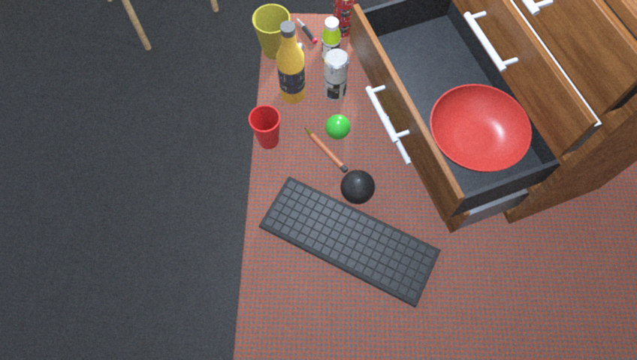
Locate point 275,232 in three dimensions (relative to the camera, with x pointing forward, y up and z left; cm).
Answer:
(100.9, -10.9, 9.0)

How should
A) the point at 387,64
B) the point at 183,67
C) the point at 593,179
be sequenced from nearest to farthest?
the point at 387,64 < the point at 593,179 < the point at 183,67

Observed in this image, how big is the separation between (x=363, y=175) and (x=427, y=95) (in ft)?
0.69

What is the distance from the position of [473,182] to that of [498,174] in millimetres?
52

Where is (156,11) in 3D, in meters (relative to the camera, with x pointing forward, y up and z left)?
(2.378, 0.828, 0.794)

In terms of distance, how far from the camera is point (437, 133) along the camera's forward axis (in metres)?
0.93

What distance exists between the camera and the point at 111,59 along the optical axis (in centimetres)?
226.0

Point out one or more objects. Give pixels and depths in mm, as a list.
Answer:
- bowl (480, 127): 952 mm
- marker (327, 151): 1086 mm

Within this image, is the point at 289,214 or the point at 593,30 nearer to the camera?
the point at 593,30

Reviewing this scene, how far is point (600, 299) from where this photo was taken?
96.7cm

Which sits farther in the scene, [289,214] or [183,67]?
[183,67]

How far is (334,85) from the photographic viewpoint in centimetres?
109.4

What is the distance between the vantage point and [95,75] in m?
2.22

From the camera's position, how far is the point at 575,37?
2.163 ft

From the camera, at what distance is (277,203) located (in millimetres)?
1031

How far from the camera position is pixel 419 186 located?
1.07 m

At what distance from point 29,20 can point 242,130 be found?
123.3cm

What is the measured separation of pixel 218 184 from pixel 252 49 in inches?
27.65
